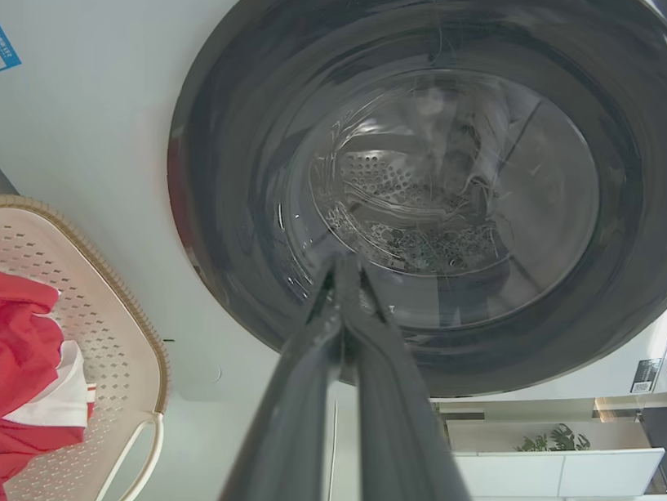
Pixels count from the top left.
[request] Give me the range from the camera to the basket @ column 94, row 324. Tell me briefly.
[reply] Looks like 462 mm.
[request] Give me the range from the camera to point column 66, row 351. Tell me briefly.
[reply] Looks like 464 mm.
[request] Give me the range from the camera to point column 356, row 10. Tell me briefly.
[reply] Looks like 286 mm.
[request] Give me the range from the camera to point column 223, row 164. Tell me briefly.
[reply] Looks like 366 mm.
[request] Give me the range from the camera to point column 106, row 45. Tell me briefly.
[reply] Looks like 343 mm.
[request] Give me the range from the camera to point column 133, row 150. Tell me briefly.
[reply] Looks like 399 mm.
